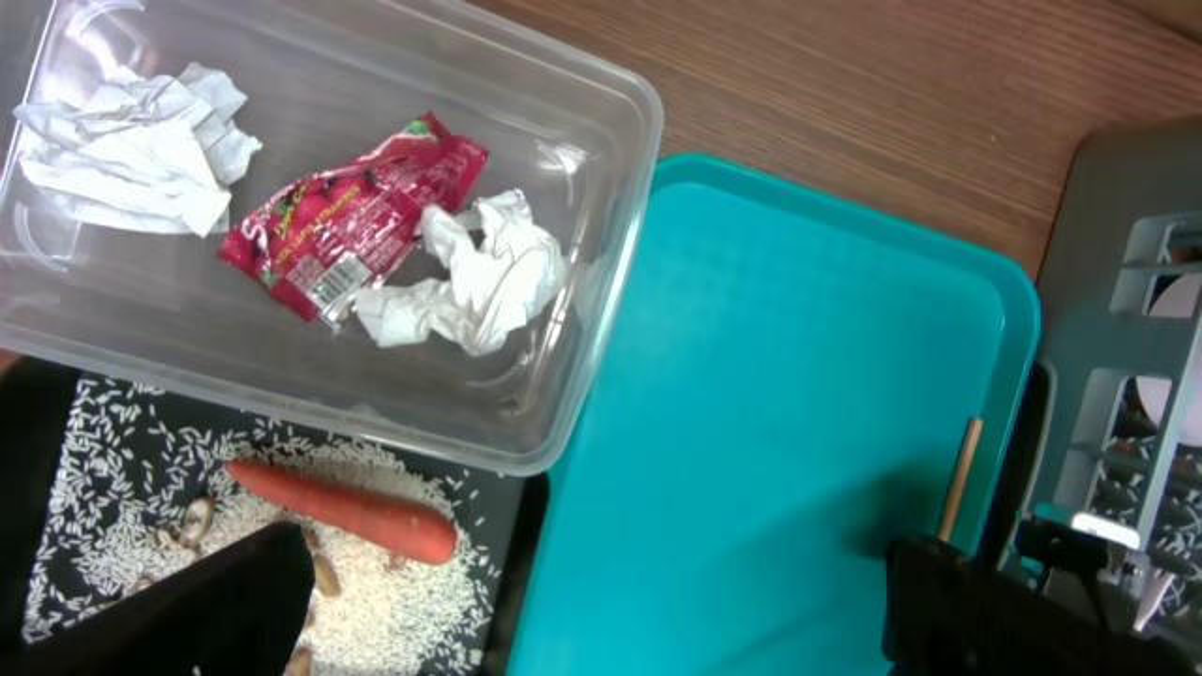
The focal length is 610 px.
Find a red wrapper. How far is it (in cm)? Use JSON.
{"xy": [323, 241], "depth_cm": 32.2}
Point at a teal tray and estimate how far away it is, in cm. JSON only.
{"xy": [829, 329], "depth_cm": 40.1}
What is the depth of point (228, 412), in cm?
33.7
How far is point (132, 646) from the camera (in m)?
0.06
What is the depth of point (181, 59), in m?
0.32
